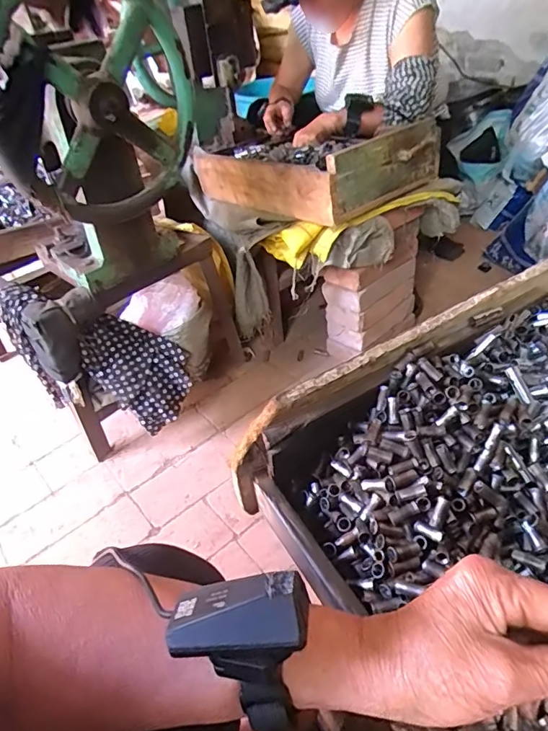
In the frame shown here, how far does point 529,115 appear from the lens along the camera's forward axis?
5.014ft

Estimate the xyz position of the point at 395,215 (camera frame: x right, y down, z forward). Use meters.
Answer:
(0.269, -0.332, 1.040)

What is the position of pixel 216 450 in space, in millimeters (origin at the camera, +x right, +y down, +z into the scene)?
(-129, 191, 1058)

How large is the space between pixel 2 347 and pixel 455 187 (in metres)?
1.303

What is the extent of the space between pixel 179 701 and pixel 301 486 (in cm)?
23.1

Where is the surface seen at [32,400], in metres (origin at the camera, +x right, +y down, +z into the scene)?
(-0.658, 0.095, 1.283)

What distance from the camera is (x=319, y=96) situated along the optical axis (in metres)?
1.417

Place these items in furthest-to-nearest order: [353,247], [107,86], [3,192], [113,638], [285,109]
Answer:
[285,109] → [3,192] → [353,247] → [107,86] → [113,638]

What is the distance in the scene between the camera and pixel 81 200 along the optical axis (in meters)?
0.757

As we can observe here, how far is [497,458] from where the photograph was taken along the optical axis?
0.414 metres

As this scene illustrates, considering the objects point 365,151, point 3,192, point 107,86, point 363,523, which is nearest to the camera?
point 363,523

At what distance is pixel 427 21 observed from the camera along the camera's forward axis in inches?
45.38

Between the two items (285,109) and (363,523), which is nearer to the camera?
(363,523)

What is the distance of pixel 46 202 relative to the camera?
0.698m

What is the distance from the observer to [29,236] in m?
0.984

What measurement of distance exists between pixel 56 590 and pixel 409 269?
1.105 metres

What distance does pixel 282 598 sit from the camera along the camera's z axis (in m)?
0.224

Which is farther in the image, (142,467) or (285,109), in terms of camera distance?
(285,109)

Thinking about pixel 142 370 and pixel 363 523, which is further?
pixel 142 370

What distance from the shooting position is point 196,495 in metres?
0.968

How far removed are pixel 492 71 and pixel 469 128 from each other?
0.389m

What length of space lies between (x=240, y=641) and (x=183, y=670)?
51 millimetres

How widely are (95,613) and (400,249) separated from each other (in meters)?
1.048
